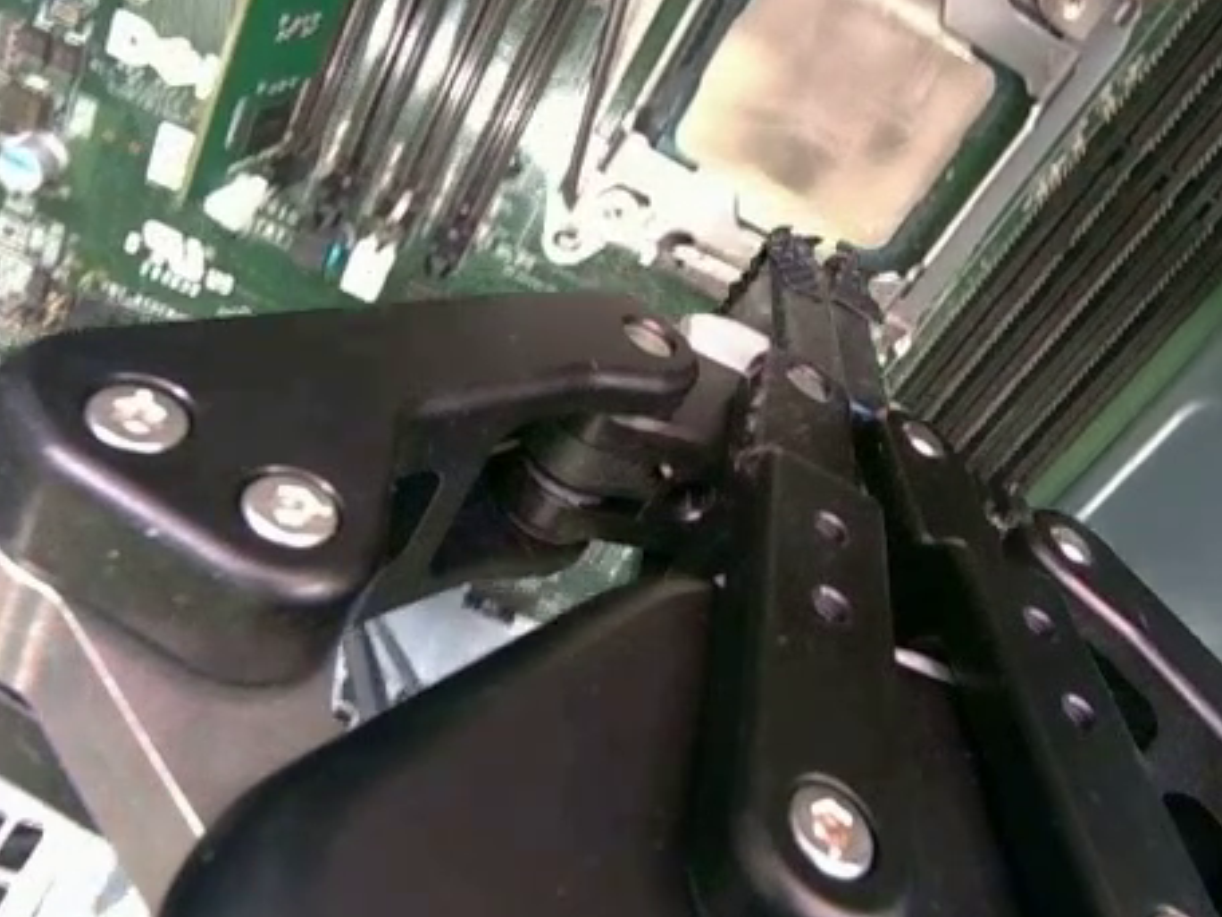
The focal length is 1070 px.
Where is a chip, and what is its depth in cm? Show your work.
Pixel: (840, 97)
Opposite edges: (727, 31), (942, 167)
Size in the image = sqrt((942 - 727)^2 + (167 - 31)^2) = 254 px
True size ≈ 4.3 cm
Distance = focal length * true size / size in the image = 1070 * 4.3 / 254 = 18.1 cm
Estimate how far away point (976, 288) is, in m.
0.20
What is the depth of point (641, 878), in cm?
6.1
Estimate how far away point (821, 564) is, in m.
0.09
